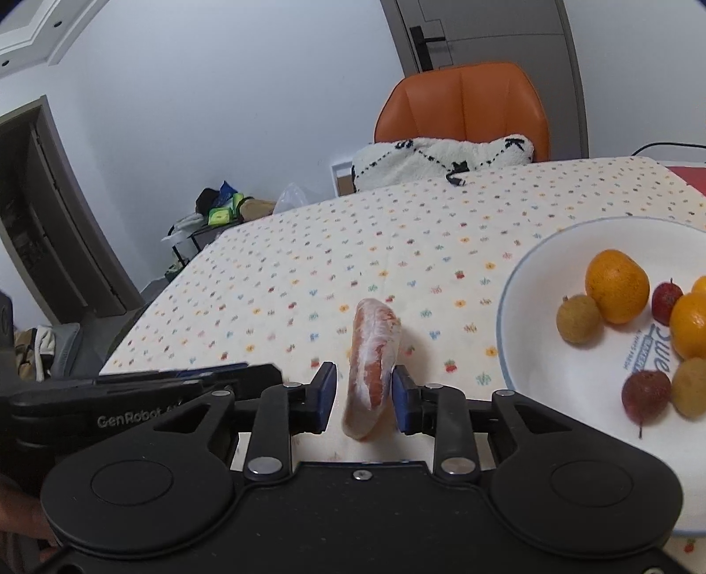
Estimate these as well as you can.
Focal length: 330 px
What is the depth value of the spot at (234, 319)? 29.1 centimeters
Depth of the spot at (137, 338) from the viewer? 32.1 centimeters
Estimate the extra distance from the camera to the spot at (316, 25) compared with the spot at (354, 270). 89.8 centimeters
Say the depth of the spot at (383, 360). 13.8 centimeters
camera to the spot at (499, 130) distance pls 70.6 centimeters
